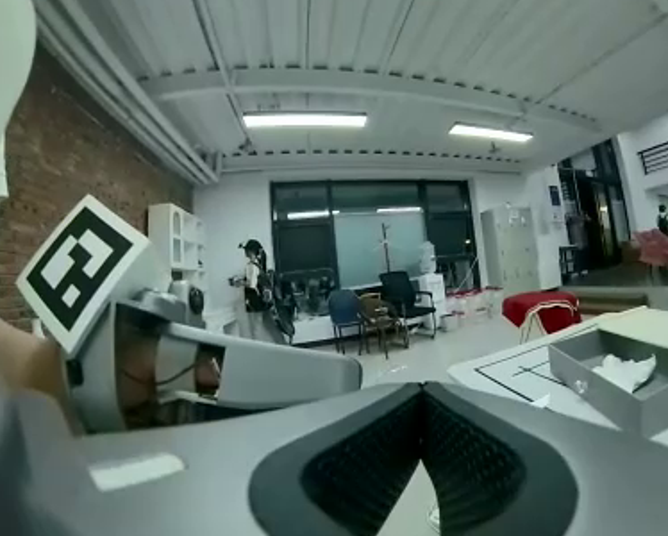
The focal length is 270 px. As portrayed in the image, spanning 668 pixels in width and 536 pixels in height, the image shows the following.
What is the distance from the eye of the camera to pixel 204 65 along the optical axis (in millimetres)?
2011

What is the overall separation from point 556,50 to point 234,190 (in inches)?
167.61

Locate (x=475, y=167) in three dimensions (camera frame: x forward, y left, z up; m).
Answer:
(3.989, -2.363, 1.767)

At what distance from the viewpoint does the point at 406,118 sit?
291.4 centimetres

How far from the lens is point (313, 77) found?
2.100 m

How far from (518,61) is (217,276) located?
4.363 m

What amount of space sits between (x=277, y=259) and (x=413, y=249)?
2.121 metres

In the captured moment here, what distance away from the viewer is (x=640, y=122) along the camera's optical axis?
1.660m

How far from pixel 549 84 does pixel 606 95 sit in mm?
888

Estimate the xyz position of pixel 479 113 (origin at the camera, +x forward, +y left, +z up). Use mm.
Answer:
(2652, -1672, 1922)

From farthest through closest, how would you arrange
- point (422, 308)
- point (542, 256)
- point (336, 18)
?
point (542, 256), point (422, 308), point (336, 18)

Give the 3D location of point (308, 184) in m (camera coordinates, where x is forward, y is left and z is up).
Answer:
(4.266, 0.440, 1.296)

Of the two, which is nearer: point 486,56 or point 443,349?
point 486,56

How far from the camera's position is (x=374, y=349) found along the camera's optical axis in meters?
3.250

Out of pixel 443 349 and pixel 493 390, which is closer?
pixel 493 390

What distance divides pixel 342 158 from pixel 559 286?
438.3cm

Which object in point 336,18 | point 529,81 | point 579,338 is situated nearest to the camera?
point 579,338

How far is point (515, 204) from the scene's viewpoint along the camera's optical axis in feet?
12.718

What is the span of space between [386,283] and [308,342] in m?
1.359

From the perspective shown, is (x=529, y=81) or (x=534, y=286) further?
(x=534, y=286)

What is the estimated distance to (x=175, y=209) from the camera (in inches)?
110.36

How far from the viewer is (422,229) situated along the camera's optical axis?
4.263 meters

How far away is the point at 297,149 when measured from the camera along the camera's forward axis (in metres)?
3.731
